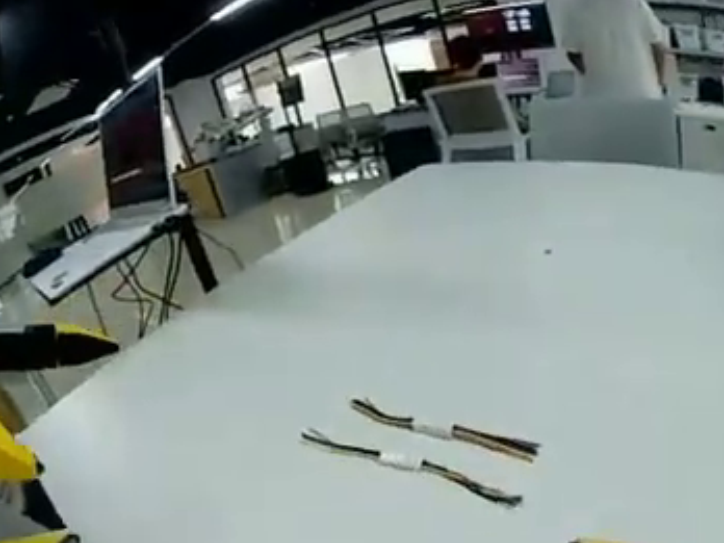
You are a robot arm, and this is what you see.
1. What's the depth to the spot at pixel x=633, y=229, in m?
0.579 meters
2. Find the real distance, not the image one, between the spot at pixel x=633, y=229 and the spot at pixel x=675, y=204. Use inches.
7.2 inches
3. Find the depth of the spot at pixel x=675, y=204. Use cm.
64.8 centimeters
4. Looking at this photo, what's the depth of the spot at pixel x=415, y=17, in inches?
201.2 inches
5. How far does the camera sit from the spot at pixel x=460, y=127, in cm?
215.0 centimeters
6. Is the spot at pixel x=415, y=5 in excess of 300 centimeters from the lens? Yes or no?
yes
